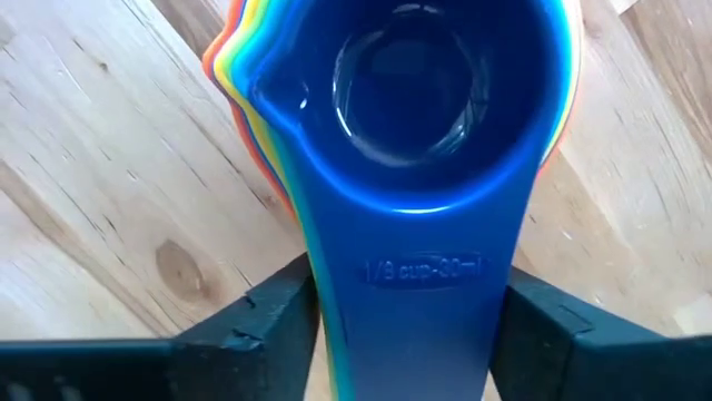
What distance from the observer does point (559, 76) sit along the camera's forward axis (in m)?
0.067

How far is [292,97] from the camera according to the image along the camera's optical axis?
2.84 inches

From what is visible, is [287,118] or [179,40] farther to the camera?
[179,40]

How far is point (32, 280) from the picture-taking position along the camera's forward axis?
0.154 meters

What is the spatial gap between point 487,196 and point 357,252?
0.029 metres

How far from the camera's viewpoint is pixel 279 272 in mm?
87

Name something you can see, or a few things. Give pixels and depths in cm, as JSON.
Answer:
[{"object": "stacked handles", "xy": [414, 292], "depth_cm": 7.8}]

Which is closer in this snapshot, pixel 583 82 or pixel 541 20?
pixel 541 20

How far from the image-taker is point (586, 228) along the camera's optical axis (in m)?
0.149

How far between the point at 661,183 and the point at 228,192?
0.176 metres

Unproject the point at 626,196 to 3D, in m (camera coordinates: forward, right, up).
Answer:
(0.146, 0.108, 0.002)

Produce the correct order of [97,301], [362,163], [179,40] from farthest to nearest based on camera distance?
[97,301], [179,40], [362,163]

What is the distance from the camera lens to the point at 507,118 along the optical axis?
0.077 metres

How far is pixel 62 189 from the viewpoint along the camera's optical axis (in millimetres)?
146

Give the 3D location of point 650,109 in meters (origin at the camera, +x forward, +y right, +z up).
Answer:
(0.139, 0.112, 0.036)

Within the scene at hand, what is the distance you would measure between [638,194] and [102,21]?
8.66 inches

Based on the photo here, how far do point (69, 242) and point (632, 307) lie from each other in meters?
0.243

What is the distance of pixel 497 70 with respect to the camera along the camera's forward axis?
8.0 centimetres
